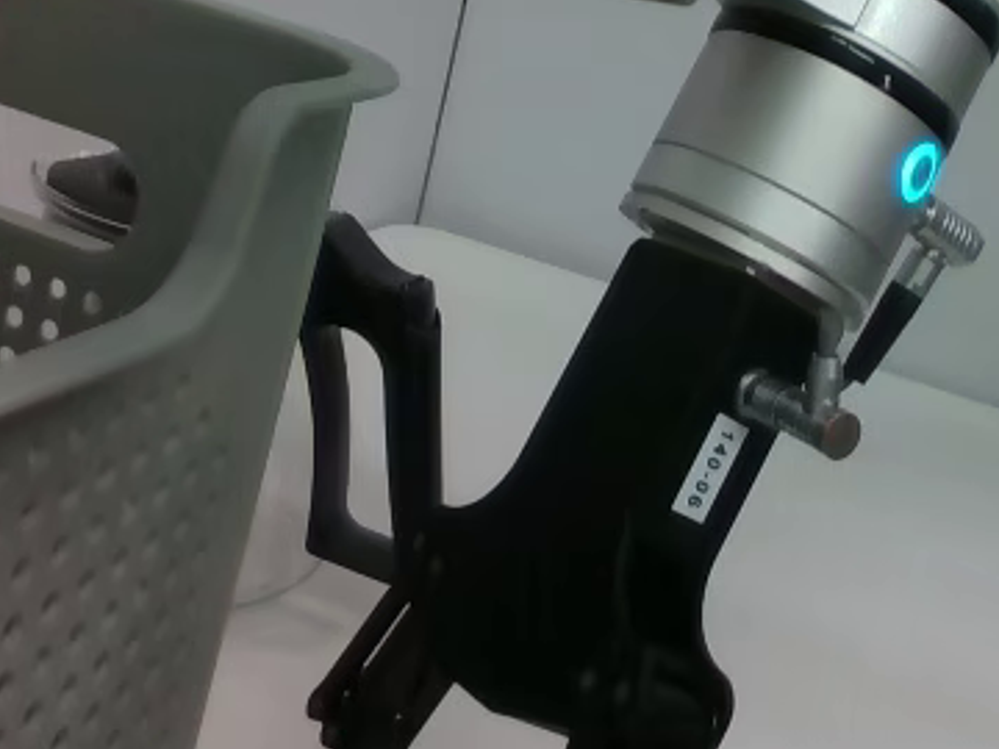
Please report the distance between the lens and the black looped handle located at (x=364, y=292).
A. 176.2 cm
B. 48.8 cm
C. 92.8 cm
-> B. 48.8 cm
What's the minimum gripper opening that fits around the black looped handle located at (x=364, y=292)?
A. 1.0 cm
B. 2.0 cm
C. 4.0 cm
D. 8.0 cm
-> C. 4.0 cm
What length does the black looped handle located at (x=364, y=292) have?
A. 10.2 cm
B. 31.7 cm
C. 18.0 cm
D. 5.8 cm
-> A. 10.2 cm
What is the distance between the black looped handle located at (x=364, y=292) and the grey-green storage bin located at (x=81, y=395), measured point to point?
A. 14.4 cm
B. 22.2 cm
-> B. 22.2 cm
